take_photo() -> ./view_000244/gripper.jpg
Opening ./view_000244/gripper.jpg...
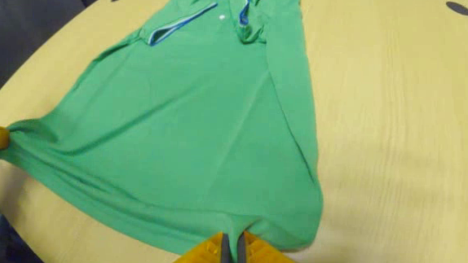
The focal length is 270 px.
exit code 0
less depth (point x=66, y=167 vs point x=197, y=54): Point x=66, y=167
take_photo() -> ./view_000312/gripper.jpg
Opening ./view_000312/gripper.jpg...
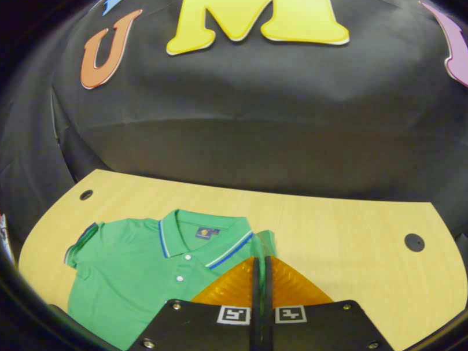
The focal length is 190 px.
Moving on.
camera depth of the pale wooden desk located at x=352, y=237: 10.1 inches
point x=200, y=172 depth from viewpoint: 17.6 inches
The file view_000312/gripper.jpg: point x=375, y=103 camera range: 9.0 inches
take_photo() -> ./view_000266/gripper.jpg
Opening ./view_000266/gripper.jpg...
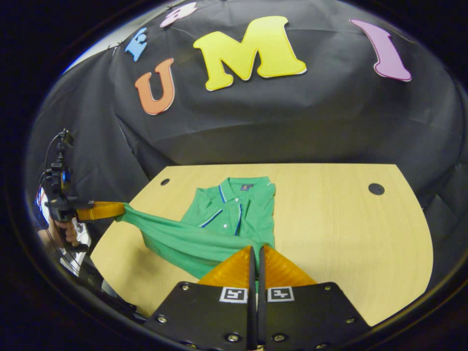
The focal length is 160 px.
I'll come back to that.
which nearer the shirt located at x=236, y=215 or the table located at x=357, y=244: The table
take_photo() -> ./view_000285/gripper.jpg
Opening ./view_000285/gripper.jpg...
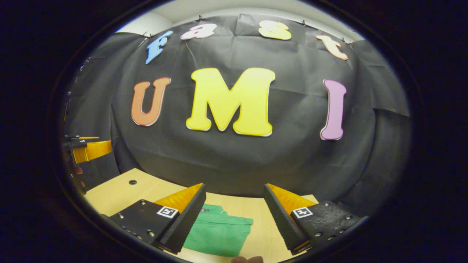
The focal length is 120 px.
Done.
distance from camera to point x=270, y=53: 15.7 inches
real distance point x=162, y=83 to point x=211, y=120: 14.4 inches
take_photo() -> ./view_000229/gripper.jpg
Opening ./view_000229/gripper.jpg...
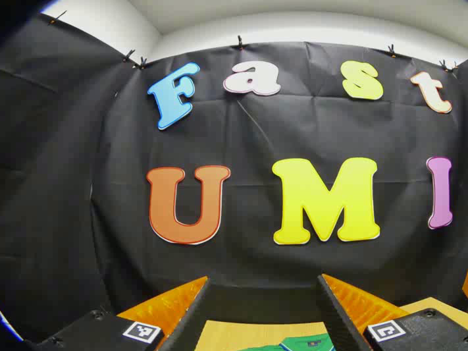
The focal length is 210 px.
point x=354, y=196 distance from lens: 22.0 inches
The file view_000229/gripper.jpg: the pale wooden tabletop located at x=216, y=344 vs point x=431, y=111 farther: Point x=431, y=111
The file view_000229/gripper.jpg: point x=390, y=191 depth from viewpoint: 21.3 inches
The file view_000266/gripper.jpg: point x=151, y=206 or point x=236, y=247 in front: Point x=236, y=247
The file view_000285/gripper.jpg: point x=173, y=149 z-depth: 19.1 inches
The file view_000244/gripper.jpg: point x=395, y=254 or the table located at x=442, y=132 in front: Point x=395, y=254
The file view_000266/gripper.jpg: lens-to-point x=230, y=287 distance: 2.5 inches
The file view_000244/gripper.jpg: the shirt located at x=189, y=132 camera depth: 9.6 inches
